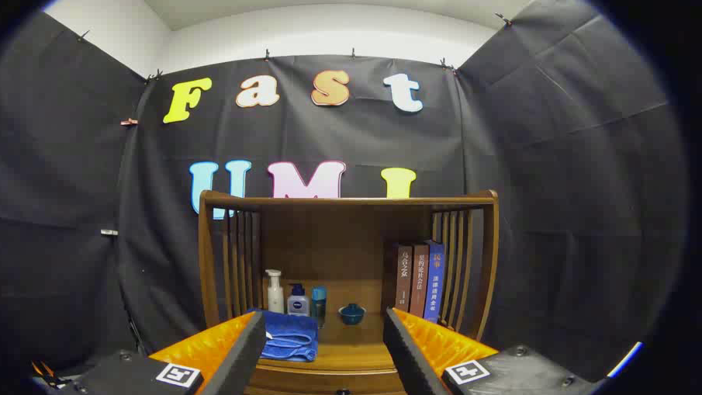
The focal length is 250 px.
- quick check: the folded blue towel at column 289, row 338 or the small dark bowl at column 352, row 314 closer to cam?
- Pretty sure it's the folded blue towel.
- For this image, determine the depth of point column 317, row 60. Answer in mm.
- Around 1221mm.
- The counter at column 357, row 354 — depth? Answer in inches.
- The counter at column 357, row 354 sits about 17.9in away.
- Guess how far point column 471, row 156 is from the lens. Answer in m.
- Close to 1.127m.
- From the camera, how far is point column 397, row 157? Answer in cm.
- It's 111.8cm away.
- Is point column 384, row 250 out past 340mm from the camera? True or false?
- true
